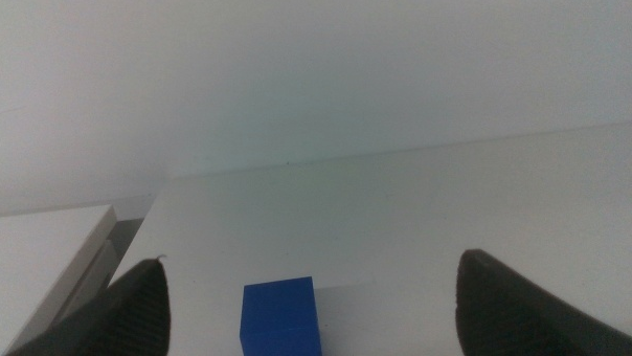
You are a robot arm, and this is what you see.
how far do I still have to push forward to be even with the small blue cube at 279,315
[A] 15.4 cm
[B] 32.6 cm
A
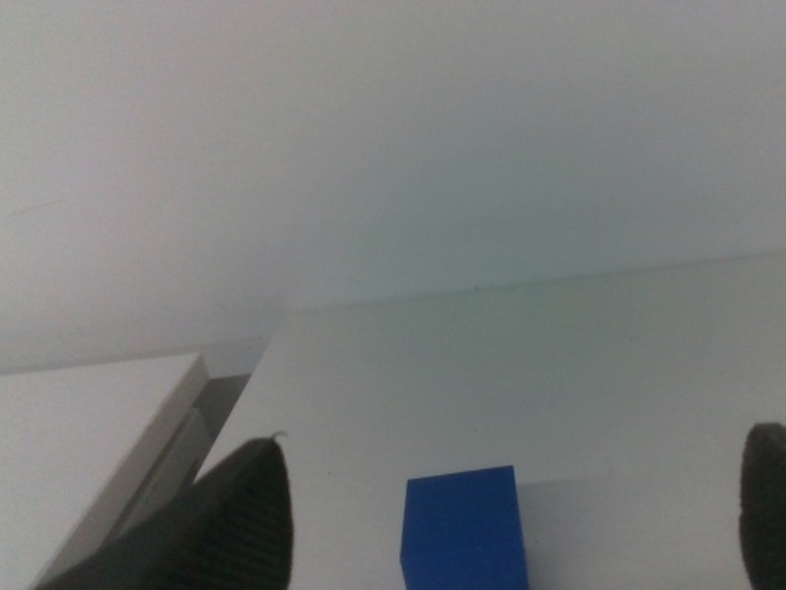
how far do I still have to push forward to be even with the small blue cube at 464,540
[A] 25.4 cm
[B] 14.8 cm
B
